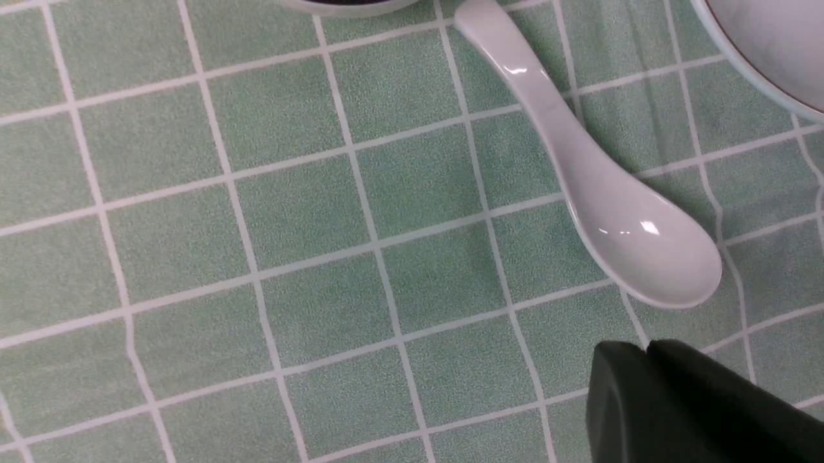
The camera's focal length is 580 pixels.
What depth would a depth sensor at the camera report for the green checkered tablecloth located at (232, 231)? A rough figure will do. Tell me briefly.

Looks like 226 millimetres.

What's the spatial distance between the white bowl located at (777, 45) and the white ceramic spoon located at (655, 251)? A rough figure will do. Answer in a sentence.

My estimate is 104 millimetres.

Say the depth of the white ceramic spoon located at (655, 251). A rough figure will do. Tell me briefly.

About 233 millimetres from the camera.

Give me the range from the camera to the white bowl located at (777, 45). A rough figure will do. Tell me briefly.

Roughly 245 millimetres.

